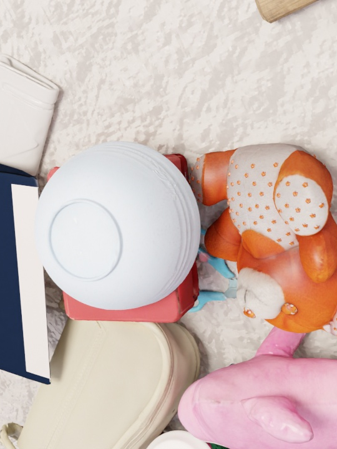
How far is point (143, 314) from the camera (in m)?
0.52
